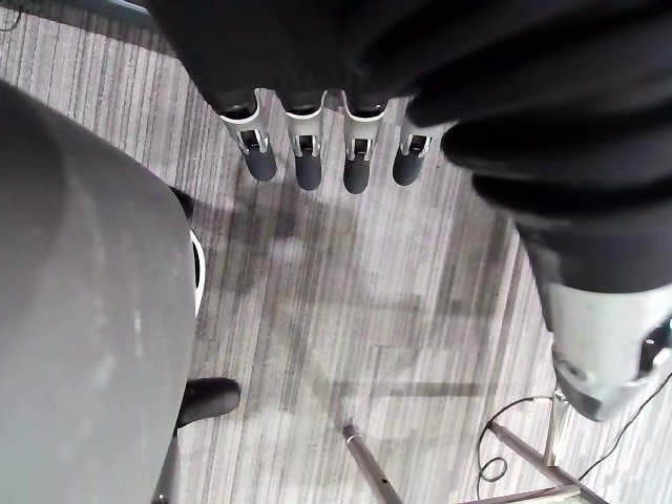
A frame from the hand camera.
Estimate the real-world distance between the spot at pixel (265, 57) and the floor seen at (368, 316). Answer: Roughly 23.4 in.
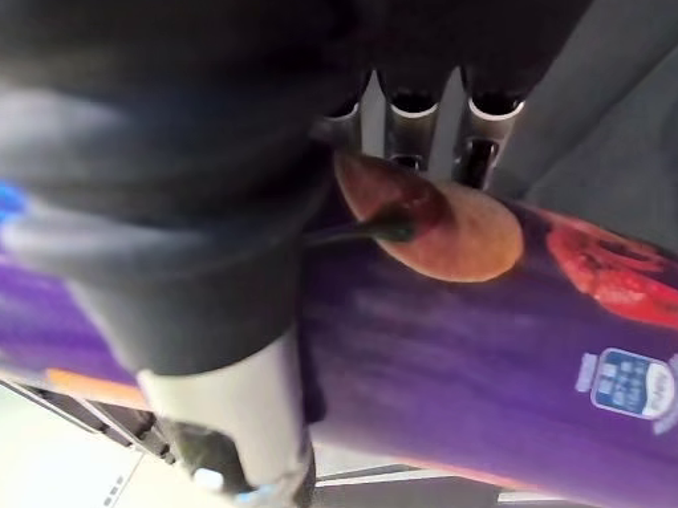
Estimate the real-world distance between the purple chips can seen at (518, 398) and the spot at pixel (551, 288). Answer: Roughly 1.0 in.
